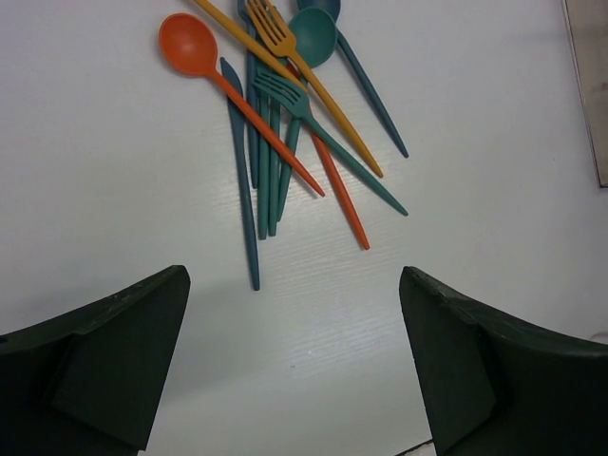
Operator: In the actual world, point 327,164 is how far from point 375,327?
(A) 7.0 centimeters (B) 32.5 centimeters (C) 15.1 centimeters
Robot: (C)
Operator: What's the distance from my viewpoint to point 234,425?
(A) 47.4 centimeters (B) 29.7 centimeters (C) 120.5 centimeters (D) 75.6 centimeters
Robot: (B)
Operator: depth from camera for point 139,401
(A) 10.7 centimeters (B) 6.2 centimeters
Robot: (A)
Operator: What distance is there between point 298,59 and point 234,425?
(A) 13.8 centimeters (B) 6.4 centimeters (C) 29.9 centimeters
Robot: (C)
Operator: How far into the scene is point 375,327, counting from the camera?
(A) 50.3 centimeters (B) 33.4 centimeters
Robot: (B)
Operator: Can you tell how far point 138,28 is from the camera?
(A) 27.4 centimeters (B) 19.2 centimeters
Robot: (A)
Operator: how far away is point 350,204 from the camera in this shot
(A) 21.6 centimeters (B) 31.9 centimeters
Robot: (B)
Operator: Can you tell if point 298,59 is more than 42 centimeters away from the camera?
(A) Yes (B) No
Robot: (B)
